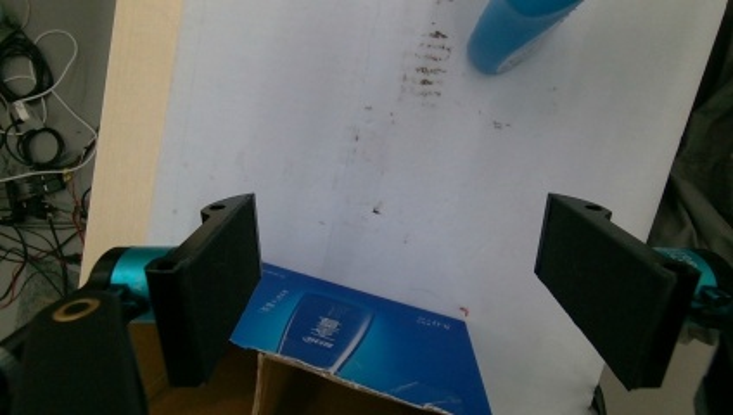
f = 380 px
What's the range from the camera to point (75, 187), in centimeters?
Roughly 120.8cm
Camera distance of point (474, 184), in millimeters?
Roughly 370mm
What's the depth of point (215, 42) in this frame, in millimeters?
Roughly 387mm
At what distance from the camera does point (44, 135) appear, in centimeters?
Roughly 119.7cm
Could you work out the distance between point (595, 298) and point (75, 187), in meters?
Roughly 1.506m
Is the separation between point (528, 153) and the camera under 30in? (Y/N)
Y
